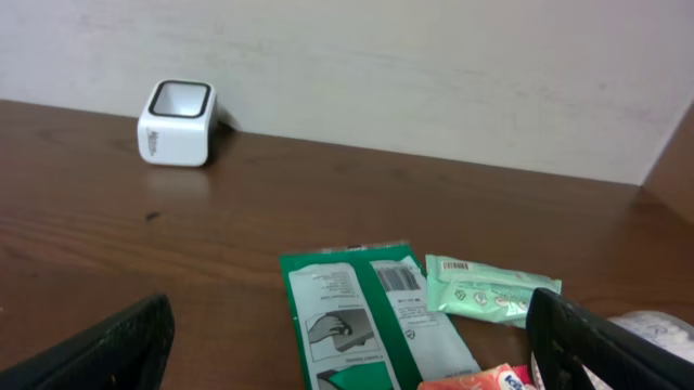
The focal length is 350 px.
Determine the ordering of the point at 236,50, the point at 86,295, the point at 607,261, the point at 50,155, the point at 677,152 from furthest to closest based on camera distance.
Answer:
1. the point at 677,152
2. the point at 236,50
3. the point at 50,155
4. the point at 607,261
5. the point at 86,295

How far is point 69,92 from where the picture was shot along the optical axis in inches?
23.45

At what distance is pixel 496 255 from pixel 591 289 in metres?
0.101

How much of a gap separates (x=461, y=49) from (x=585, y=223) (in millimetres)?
314

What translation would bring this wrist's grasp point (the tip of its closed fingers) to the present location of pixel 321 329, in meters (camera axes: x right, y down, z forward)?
(-0.017, 0.070, 0.175)

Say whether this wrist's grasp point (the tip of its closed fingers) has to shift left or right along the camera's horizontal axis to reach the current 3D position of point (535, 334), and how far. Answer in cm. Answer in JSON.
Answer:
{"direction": "right", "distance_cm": 5.2}

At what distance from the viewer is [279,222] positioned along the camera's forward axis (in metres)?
0.407

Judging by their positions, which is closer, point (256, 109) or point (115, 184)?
point (115, 184)

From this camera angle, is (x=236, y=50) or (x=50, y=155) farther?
(x=236, y=50)

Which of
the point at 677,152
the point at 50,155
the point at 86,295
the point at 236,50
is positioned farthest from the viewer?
the point at 677,152

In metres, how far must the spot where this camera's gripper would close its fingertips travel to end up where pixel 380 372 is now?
0.179

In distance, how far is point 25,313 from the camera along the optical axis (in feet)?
0.876

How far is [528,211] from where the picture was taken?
0.508m

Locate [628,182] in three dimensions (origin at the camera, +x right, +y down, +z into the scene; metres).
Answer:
(0.526, -0.020, 0.644)

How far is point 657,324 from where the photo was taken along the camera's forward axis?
0.231 meters

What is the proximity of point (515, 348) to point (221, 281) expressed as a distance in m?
0.263

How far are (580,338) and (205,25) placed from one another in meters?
0.601

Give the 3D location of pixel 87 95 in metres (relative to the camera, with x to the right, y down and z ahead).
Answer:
(-0.439, -0.167, 0.597)

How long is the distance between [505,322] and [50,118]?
2.308 ft

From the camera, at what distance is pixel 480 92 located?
0.571m

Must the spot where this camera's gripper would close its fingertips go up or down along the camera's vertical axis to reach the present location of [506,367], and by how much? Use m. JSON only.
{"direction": "down", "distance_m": 0.085}

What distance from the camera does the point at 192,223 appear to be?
0.384 metres

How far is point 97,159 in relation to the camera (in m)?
0.472

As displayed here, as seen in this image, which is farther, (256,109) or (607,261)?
(256,109)

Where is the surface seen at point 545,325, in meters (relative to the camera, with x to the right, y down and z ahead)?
(0.052, 0.034, 0.089)

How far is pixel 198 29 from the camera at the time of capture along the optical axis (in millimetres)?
538

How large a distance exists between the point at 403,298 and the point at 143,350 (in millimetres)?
259
